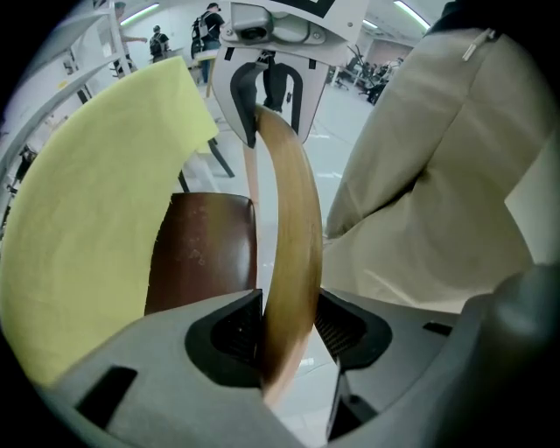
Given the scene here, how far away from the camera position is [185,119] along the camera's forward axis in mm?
256

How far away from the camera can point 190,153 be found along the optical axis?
0.320 m

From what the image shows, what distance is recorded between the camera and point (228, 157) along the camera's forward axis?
984mm

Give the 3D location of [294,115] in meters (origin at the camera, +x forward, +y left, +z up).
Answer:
(0.117, -0.011, 0.116)

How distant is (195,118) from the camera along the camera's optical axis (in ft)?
0.948

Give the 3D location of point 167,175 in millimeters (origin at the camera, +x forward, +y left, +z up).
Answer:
(234, 265, 112)

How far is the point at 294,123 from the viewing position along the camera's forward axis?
125mm

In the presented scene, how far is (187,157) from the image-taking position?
0.310m

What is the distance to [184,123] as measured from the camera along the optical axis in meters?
0.256

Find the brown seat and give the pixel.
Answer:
[202,255]

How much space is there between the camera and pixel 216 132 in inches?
16.00
